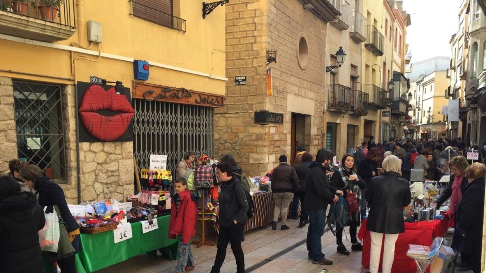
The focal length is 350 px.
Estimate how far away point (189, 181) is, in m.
5.859
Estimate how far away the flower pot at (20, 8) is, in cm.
446.9
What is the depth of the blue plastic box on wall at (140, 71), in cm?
650.8
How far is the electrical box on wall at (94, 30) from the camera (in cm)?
566.8
